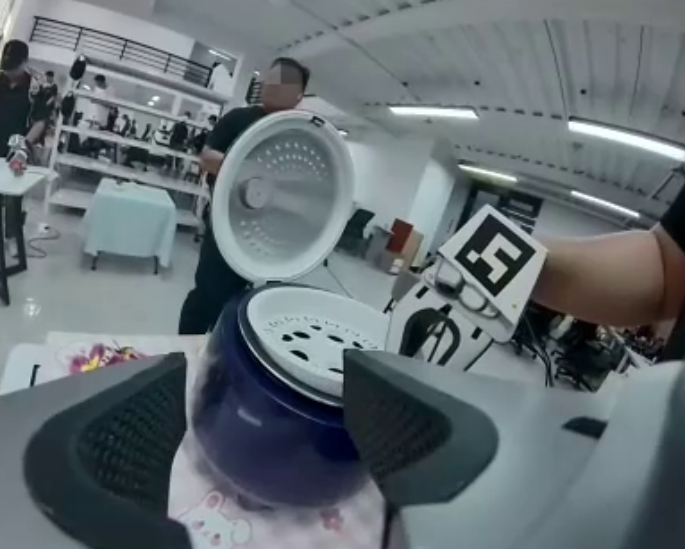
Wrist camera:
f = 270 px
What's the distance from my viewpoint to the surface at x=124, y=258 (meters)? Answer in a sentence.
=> That's 1.90 m.
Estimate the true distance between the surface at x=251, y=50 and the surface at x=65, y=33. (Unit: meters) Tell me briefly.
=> About 2.81 m apart.
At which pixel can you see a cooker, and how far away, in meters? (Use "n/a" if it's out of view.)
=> x=258, y=449, 0.25 m
